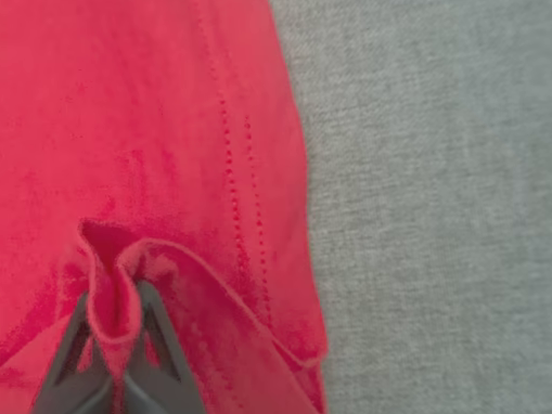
Looking through the camera, the hem at 274,296 is about 122 mm away.
The distance between the lens and point 462,361 is 125 mm.
The estimated distance from the hem at 274,296 to point 247,40 is 58 mm.
The real-world distance between point 252,249 and point 238,225 is approximately 6 mm.
